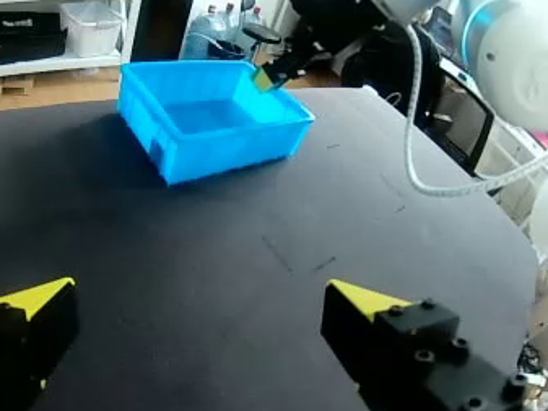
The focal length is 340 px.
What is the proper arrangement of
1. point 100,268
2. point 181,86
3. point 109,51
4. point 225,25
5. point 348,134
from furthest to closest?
point 225,25 → point 109,51 → point 348,134 → point 181,86 → point 100,268

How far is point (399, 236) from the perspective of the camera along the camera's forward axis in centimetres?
48.2

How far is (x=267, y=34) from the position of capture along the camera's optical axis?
7.276 feet

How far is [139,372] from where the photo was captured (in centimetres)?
22.6

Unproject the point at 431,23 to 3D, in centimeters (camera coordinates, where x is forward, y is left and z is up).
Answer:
(227.7, -135.8, 137.1)

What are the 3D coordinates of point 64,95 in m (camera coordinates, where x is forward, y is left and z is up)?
(1.439, 1.056, 0.553)

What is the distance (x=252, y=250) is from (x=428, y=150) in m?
0.63

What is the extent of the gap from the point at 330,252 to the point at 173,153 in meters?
0.21

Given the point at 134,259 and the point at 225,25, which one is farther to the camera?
the point at 225,25

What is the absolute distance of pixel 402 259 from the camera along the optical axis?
448mm

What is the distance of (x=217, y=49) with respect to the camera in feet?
6.60

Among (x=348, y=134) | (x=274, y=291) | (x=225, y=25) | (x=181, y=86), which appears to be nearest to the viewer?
(x=274, y=291)

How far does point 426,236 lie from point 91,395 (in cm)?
49.5

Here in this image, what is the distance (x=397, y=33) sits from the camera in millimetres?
1695

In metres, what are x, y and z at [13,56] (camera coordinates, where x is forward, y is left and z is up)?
(1.216, 1.272, 0.729)

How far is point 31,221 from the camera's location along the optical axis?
0.26 meters

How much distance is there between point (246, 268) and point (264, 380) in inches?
4.56

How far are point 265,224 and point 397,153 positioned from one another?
0.43 meters

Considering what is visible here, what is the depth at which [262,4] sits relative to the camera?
2409 mm

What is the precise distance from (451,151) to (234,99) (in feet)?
4.75

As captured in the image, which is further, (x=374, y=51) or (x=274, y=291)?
(x=374, y=51)

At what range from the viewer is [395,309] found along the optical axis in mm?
88

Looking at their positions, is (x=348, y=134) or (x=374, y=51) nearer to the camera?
(x=348, y=134)
